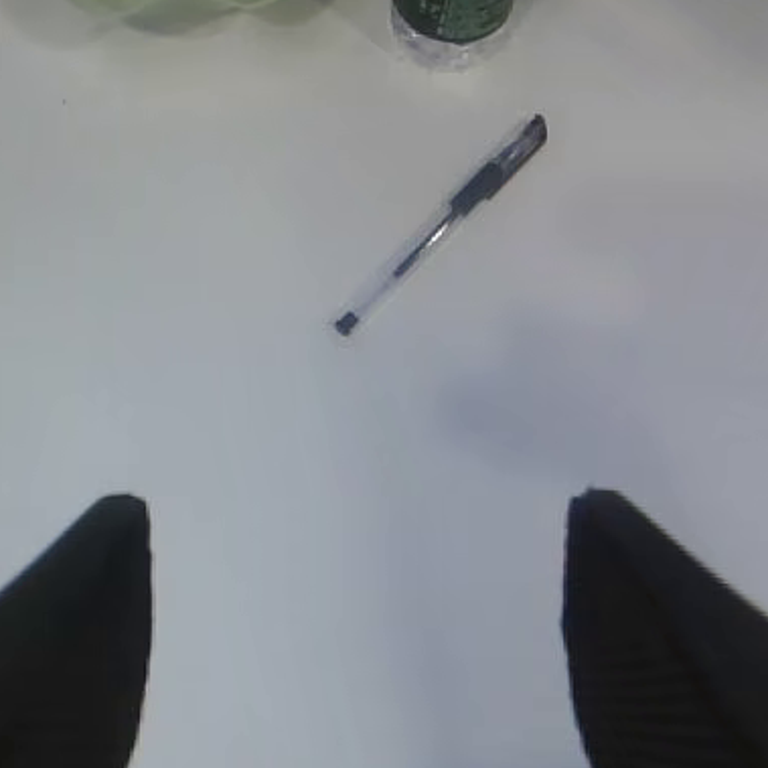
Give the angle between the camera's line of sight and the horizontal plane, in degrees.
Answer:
72
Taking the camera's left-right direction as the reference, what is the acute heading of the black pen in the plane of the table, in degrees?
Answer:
47
